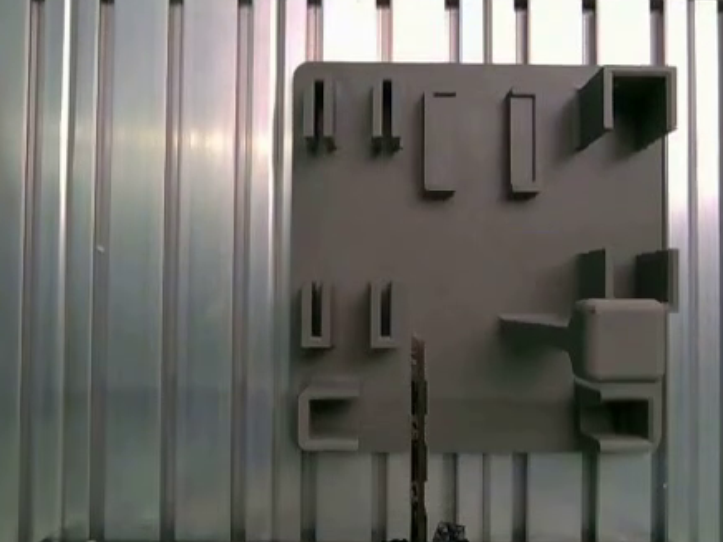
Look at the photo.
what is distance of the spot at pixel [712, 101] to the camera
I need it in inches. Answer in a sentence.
From the lens, the spot at pixel [712, 101] is about 14.7 in away.

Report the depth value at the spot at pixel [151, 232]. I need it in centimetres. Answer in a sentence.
Along the camera's viewing axis, the spot at pixel [151, 232] is 37.1 cm out.

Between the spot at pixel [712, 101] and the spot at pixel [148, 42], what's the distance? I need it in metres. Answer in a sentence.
Going straight from the spot at pixel [712, 101] to the spot at pixel [148, 42] covers 0.324 m.

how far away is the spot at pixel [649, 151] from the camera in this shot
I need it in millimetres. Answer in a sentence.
The spot at pixel [649, 151] sits 366 mm from the camera.

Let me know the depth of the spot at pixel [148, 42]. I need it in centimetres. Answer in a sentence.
In camera coordinates, the spot at pixel [148, 42] has a depth of 37.7 cm.

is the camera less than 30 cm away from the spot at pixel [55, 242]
no

